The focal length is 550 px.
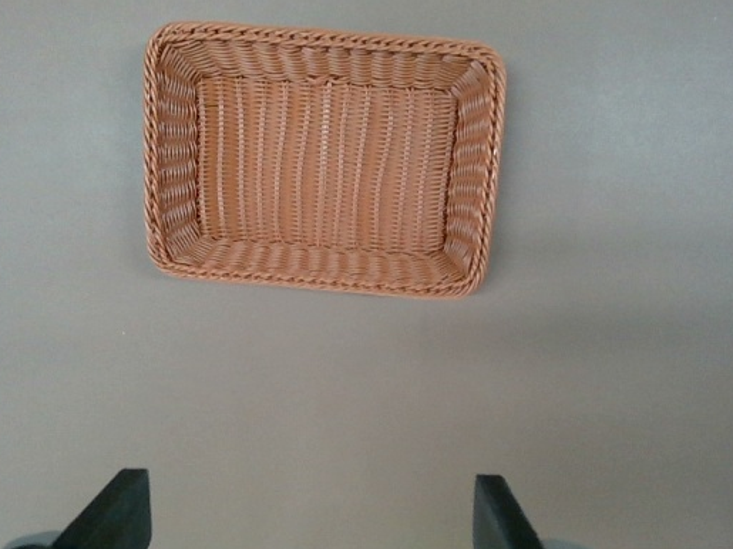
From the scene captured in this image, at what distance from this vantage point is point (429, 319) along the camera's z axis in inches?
24.96

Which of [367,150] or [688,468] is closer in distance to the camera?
[367,150]

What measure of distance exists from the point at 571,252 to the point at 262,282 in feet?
1.118

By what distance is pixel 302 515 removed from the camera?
2.222ft

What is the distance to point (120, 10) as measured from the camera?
22.79 inches

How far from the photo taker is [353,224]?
61.2 cm

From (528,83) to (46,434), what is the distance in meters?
0.698

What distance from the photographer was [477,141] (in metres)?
0.554

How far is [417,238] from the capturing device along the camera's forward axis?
61.3 cm

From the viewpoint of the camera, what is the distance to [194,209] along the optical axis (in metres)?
0.603

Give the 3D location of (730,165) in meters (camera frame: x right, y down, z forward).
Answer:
(0.390, -0.116, 0.605)

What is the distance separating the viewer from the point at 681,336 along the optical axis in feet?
2.088

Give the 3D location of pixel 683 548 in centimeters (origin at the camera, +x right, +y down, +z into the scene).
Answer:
(39.5, 34.1, 68.2)

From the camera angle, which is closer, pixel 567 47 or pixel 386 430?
pixel 567 47

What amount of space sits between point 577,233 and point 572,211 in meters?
0.026

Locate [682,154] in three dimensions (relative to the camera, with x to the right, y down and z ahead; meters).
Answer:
(0.337, -0.128, 0.603)

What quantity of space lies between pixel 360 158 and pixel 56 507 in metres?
0.581

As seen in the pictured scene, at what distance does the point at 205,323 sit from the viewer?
63.6cm

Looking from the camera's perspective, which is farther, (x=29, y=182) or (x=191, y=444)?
(x=191, y=444)

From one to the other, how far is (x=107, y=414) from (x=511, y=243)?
521mm

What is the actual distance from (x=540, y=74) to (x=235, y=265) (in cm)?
37.7
